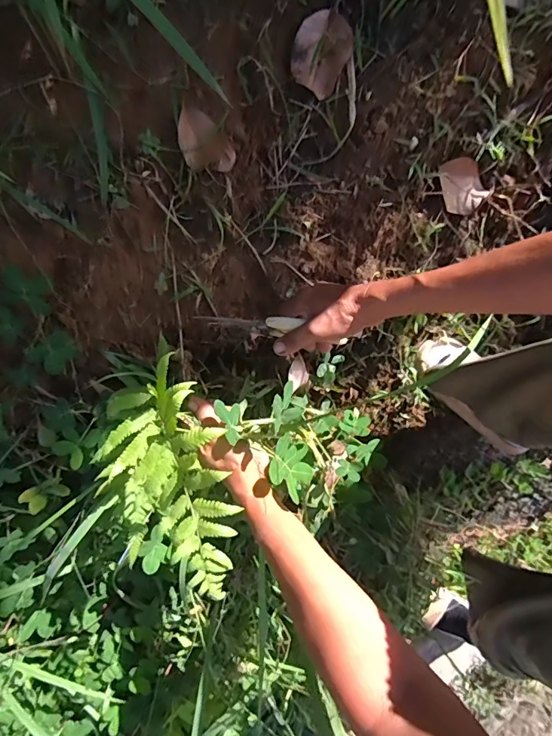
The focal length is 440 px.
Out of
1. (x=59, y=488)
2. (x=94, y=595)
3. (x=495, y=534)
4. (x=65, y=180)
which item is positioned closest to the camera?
(x=65, y=180)

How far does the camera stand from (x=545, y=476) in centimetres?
100.0

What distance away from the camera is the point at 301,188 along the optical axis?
547 millimetres

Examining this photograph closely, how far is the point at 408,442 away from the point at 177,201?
595mm

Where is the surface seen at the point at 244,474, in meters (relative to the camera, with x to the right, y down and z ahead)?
(-0.032, 0.110, 0.457)

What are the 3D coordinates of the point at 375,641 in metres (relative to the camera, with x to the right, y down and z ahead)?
(0.075, 0.205, 0.330)

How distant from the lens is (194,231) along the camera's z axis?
1.711 ft

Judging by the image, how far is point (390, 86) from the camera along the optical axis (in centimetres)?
52.3

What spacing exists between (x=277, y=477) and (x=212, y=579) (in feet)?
0.366

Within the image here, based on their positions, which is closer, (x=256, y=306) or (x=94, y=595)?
(x=256, y=306)

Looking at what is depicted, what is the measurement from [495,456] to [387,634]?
687mm

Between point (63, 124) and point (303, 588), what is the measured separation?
0.504m

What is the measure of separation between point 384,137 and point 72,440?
51.0 cm

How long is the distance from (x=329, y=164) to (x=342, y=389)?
376 millimetres

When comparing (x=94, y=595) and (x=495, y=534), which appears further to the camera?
(x=495, y=534)

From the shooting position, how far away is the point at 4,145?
44.2 cm

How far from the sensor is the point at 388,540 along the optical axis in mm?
675

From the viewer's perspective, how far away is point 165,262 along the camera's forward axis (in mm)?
507

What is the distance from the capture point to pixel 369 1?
0.522 metres

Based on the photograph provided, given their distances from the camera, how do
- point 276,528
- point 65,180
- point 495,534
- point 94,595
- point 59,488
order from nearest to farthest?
point 276,528 → point 65,180 → point 59,488 → point 94,595 → point 495,534

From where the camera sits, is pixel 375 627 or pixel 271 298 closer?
pixel 375 627

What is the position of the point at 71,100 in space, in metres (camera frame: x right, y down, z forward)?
(-0.208, -0.272, 0.449)

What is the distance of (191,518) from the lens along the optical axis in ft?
1.209
